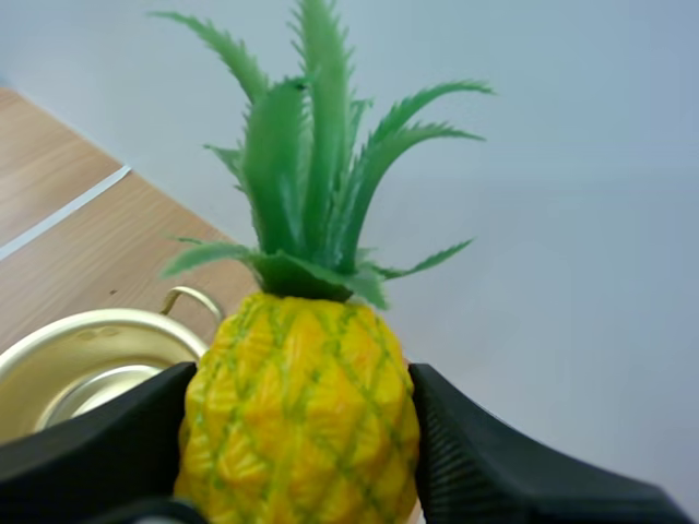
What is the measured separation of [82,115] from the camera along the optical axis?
17.85 inches

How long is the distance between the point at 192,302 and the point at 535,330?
0.303 metres

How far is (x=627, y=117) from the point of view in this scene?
172 mm

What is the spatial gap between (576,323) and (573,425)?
0.131 m

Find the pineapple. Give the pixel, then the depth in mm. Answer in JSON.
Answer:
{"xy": [299, 409], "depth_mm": 85}

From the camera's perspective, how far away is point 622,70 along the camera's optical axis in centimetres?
16.1

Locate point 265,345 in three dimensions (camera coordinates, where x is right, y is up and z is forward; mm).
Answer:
(-19, -18, 94)

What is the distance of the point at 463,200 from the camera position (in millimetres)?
250

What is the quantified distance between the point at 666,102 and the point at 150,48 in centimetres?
32.5

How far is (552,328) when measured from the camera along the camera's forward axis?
0.930 ft

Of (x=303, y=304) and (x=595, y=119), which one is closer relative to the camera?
(x=303, y=304)

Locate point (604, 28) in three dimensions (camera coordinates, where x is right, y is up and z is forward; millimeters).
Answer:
(93, 88, 155)

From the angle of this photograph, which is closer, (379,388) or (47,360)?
(379,388)

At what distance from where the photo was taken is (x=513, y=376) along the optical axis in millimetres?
347

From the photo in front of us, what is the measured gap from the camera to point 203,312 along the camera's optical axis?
1.322ft

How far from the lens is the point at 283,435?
3.27 inches

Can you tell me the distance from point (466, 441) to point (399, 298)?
0.944 feet

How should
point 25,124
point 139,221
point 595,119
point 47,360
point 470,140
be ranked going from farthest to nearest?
point 25,124 → point 139,221 → point 47,360 → point 470,140 → point 595,119
